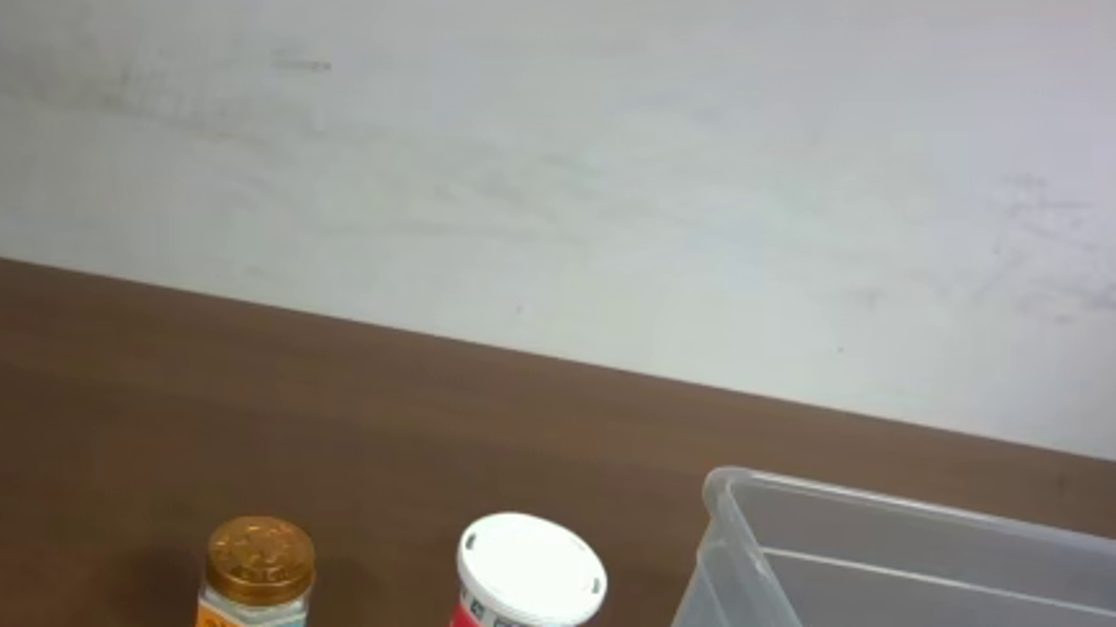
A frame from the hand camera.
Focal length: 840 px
The white cap seen at <528, 569> or the small gold-lidded jar: which is wider in real life?
The small gold-lidded jar
In camera depth, does carrying the small gold-lidded jar to the white cap seen at <528, 569> take it farther from the lens or closer to the lens?
Closer
Which is it in the photo: is the white cap seen at <528, 569> to the left or to the right of the small gold-lidded jar?
Right
